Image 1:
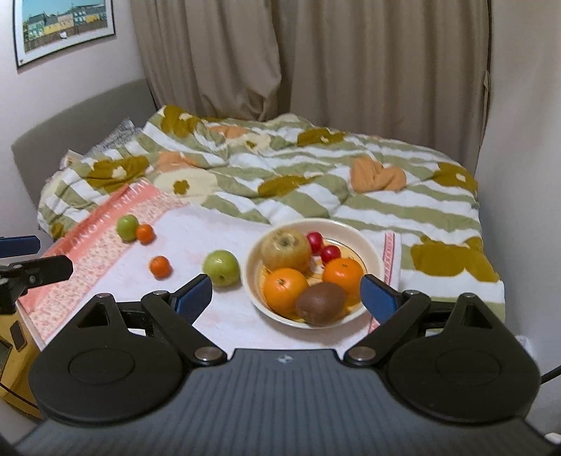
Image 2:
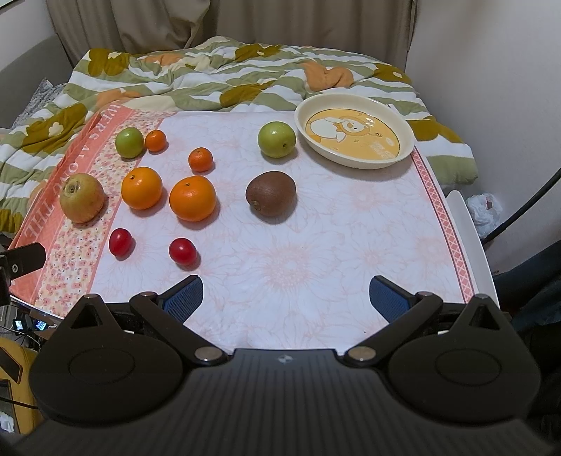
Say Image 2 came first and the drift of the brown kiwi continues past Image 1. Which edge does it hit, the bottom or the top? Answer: the bottom
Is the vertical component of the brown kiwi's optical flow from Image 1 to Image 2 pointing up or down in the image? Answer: up
